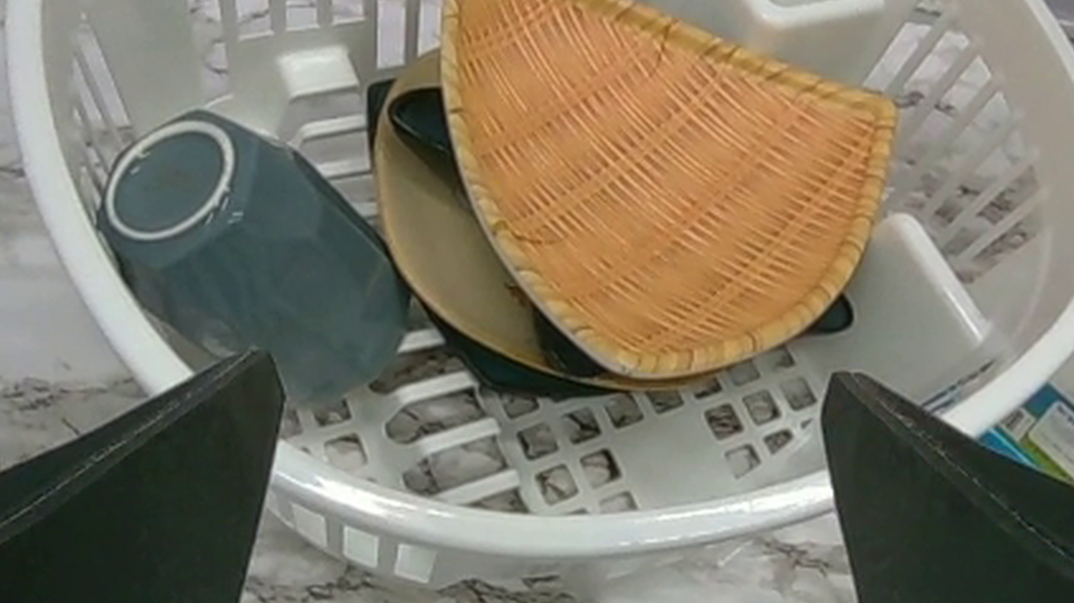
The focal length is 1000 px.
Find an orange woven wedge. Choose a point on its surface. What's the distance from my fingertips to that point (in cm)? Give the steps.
Where the fingertips would meet: pixel (544, 398), depth ≈ 14.9 cm
Orange woven wedge: pixel (677, 186), depth ≈ 46.1 cm
Forward = object depth - fingertip depth = 46.1 - 14.9 = 31.2 cm
Right of the fingertips ≈ 4.9 cm
Down from the fingertips ≈ -5.9 cm
Total distance = √(forward² + right² + down²) = √(31.2² + 4.9² + (-5.9)²) = 32.1 cm
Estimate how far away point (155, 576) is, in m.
0.109
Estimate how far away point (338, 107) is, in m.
0.481
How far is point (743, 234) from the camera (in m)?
0.449
